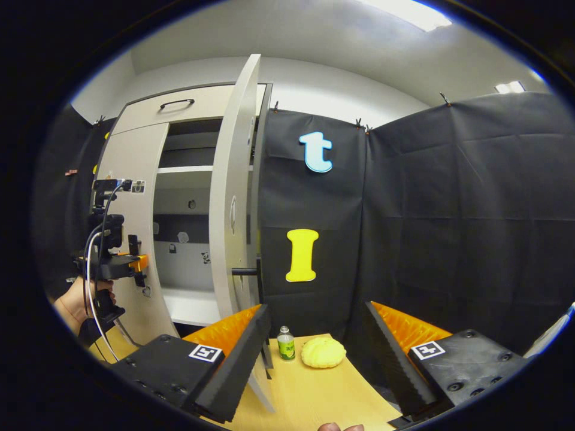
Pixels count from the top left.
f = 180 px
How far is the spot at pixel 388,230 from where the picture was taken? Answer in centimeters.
That's 70.9 cm.

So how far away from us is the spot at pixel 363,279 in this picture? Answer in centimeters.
About 78.8 cm from the camera.

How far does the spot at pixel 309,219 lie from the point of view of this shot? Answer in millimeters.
Its depth is about 786 mm.

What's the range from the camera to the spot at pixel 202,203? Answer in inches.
It's roughly 22.5 in from the lens.

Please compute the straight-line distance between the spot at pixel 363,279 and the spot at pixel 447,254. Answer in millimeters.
Roughly 454 mm in a straight line.

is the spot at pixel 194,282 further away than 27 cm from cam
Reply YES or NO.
YES

